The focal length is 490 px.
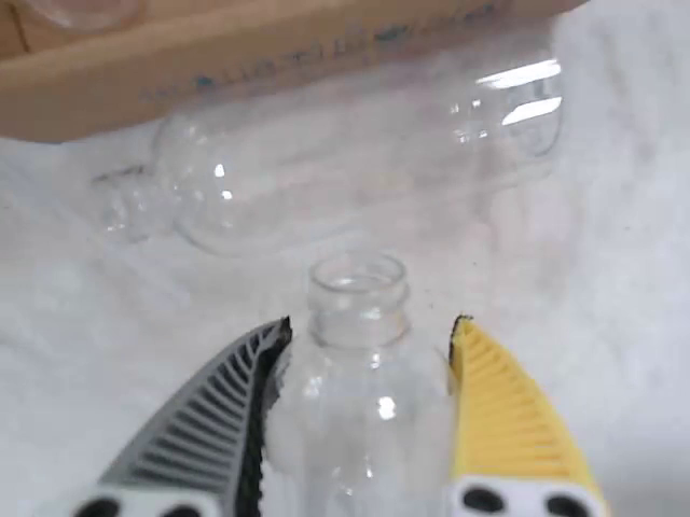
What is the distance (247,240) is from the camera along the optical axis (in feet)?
0.52

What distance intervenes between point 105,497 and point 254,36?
91 millimetres

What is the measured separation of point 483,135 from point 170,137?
100 millimetres

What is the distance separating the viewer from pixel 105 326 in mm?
156

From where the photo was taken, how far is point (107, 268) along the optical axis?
15.5 centimetres

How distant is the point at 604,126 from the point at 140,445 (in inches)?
6.37

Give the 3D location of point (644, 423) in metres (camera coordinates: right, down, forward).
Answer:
(0.102, 0.056, 0.167)

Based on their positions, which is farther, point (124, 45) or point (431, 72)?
point (431, 72)

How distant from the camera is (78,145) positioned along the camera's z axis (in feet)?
0.50

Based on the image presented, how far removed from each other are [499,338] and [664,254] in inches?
2.48

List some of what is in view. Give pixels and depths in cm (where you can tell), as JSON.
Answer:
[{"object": "uncapped clear bottle", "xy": [356, 291]}, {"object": "table", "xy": [625, 269], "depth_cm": 16.4}, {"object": "box", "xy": [215, 65], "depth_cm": 11.5}]

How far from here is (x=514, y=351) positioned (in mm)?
163

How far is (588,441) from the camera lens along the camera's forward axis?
0.544 feet

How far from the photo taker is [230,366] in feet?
0.35

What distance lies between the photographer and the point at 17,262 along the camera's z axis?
0.502ft

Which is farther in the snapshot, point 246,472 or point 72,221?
point 72,221

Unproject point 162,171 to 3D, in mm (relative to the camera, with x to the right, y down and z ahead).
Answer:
(-58, -28, 154)
